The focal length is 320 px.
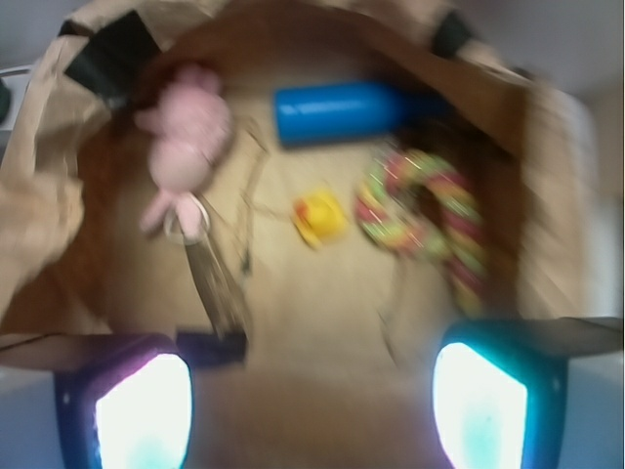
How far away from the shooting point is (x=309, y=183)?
0.220m

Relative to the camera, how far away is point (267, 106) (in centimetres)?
22.2

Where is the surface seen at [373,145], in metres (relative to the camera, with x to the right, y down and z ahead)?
(0.053, -0.065, 0.221)

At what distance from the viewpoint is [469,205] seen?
0.203 metres

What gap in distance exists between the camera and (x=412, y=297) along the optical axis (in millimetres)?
215

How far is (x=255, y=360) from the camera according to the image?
0.212 meters

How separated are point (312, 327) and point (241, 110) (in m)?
0.155

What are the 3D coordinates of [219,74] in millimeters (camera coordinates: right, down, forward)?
(-52, -109, 210)

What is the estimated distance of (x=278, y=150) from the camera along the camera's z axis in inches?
8.71

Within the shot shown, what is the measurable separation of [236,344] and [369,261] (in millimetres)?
104

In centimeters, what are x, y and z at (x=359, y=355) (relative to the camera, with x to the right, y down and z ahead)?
(4.2, 7.7, 21.3)

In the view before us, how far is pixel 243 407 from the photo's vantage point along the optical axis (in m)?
0.210

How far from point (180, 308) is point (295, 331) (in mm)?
78

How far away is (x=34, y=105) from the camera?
0.128 m

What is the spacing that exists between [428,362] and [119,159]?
24.7cm

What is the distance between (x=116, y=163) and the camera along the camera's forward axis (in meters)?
0.210

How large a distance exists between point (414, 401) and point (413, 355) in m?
0.030

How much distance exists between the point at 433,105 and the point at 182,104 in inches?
6.21
